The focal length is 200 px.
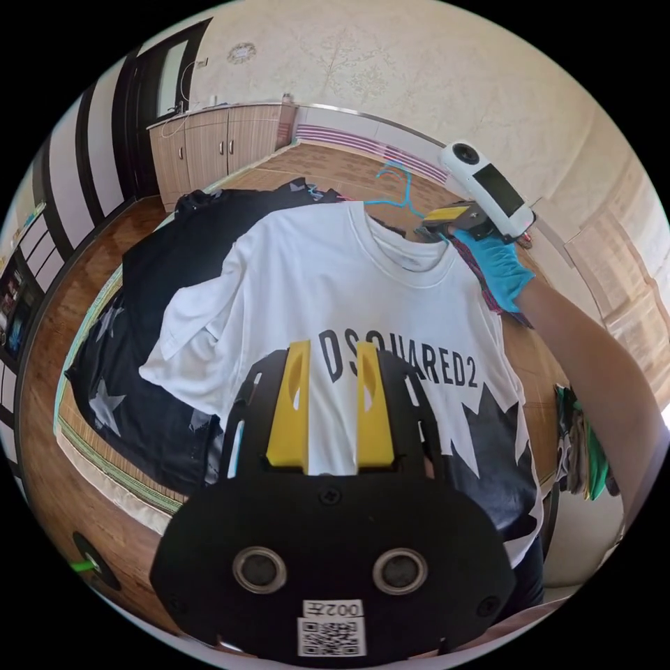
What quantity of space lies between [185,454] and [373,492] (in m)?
0.23

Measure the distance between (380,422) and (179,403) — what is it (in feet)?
0.81

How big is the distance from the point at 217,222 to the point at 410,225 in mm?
609

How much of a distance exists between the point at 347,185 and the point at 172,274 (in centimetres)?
77.9

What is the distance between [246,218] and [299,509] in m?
0.51

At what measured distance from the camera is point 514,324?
48.2cm

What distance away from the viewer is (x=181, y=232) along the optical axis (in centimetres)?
32.1

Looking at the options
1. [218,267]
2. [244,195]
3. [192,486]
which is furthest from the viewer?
[244,195]

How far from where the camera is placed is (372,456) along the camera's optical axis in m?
0.06

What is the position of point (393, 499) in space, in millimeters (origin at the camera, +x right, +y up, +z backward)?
(16, -45, -44)

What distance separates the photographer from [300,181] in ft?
1.73

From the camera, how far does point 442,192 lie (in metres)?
1.23

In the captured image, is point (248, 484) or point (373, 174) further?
point (373, 174)

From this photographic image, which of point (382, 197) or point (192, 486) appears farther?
point (382, 197)

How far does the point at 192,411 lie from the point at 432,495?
0.25 meters

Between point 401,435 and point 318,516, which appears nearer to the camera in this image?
point 318,516

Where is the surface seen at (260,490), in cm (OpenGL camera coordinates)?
(-2.3, -4.4, -4.5)

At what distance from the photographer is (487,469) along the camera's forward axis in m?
0.23

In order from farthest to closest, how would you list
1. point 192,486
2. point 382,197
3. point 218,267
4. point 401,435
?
1. point 382,197
2. point 218,267
3. point 192,486
4. point 401,435

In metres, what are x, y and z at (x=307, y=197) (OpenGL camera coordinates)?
(-0.085, 0.397, -0.465)

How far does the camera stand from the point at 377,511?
0.04 m

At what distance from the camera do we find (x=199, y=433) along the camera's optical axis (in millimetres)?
178

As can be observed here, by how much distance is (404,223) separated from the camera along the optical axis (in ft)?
1.97
